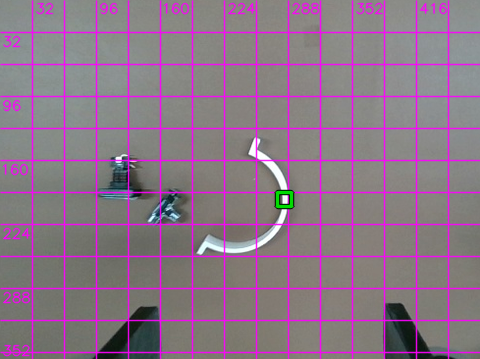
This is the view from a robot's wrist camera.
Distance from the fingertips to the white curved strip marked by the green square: 40.7 cm.
